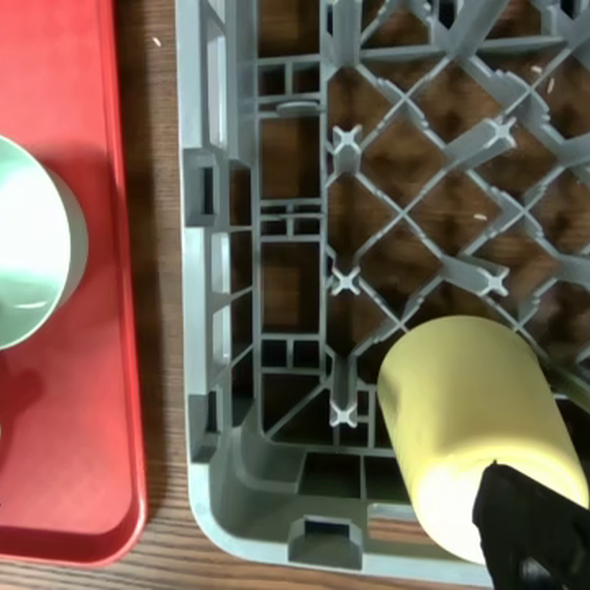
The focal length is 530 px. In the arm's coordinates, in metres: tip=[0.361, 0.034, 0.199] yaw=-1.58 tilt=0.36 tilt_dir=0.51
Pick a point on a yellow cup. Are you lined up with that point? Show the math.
Yellow cup: at (481, 430)
Spot straight below the gripper: (301, 314)
Error right in the picture ~ 0.069 m
Error up in the picture ~ -0.021 m
Picture right, in the arm's axes = (cos(yaw), sin(yaw)) = (cos(-1.58), sin(-1.58)) = (-0.009, -1.000)
Picture up, in the arm's axes = (-sin(yaw), cos(yaw)) = (1.000, -0.009)
Move = error right * picture right + error up * picture up = 0.069 * (-0.009, -1.000) + (-0.021) * (1.000, -0.009) = (-0.022, -0.069) m
Target = tip + move = (0.361, 0.034) + (-0.022, -0.069) = (0.339, -0.035) m
Length of the move = sqrt((-0.022)**2 + (-0.069)**2) = 0.072 m
Lined up (within 0.02 m)? 0.072 >= 0.02, so no
